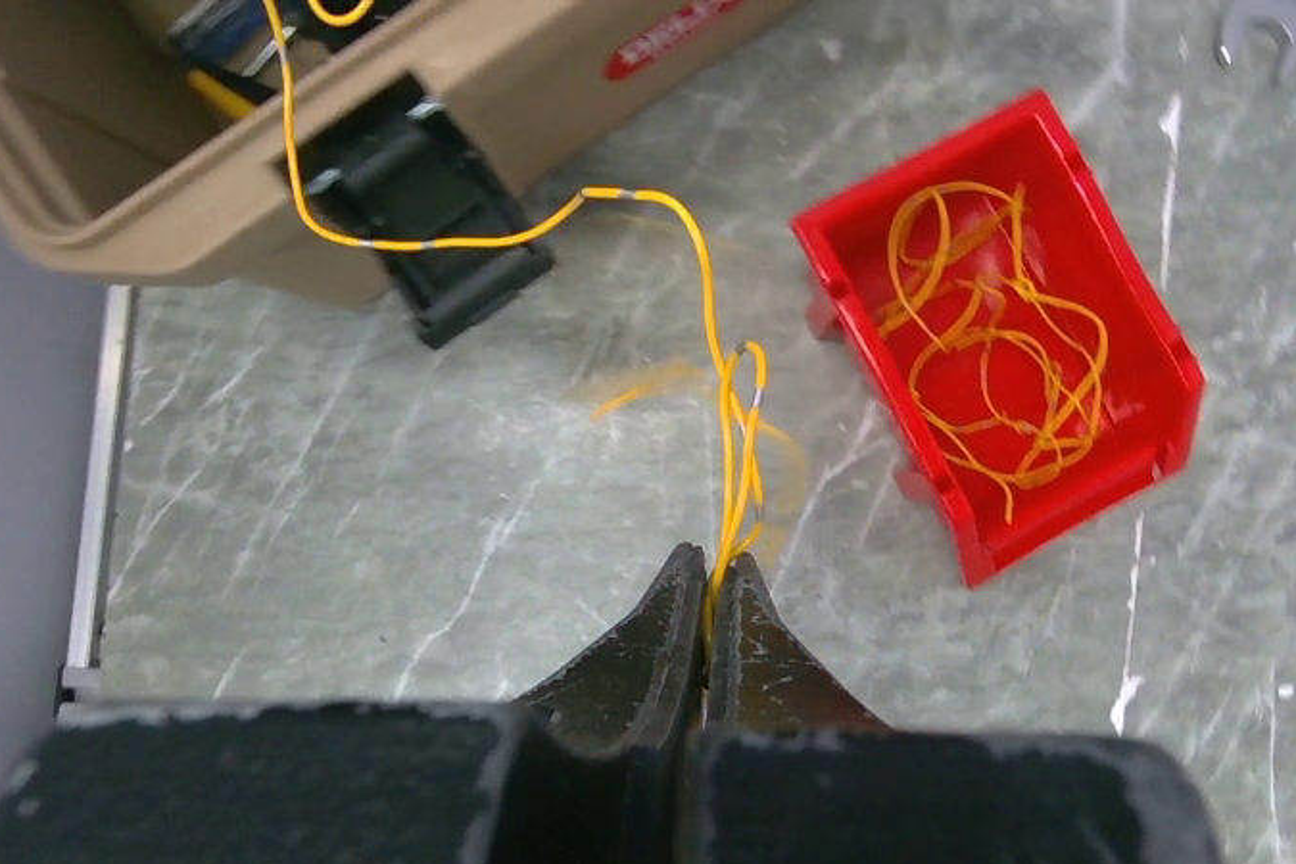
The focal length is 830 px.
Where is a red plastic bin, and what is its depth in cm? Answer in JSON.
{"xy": [1014, 148], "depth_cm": 34.9}
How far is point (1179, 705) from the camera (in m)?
0.417
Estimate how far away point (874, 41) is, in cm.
41.5
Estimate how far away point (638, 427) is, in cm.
40.9
